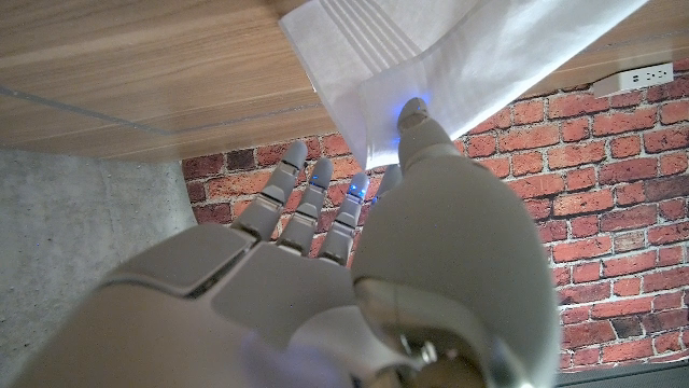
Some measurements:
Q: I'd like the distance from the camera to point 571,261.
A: 757 millimeters
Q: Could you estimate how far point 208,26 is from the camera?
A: 214 millimeters
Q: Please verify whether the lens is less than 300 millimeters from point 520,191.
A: No
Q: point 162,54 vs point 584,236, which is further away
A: Point 584,236
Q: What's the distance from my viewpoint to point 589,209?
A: 743 millimeters
